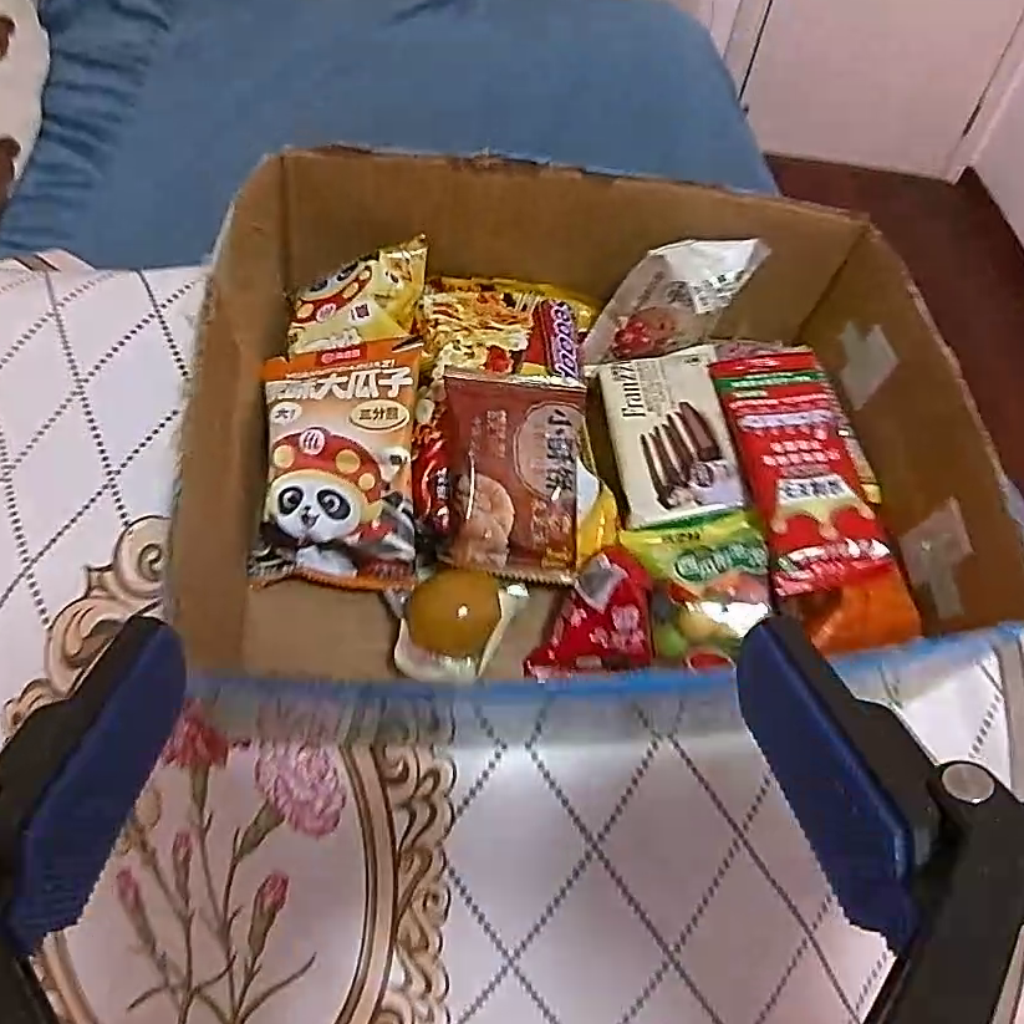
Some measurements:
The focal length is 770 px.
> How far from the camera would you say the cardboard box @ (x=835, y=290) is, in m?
Roughly 0.416 meters
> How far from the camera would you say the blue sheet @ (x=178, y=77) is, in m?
Roughly 1.159 meters
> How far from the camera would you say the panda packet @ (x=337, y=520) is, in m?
Roughly 0.317 meters
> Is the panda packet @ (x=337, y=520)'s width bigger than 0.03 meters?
Yep
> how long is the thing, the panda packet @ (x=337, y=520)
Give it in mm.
Roughly 111 millimeters
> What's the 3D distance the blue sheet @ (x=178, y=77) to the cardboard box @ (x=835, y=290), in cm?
Roughly 112.7 centimeters
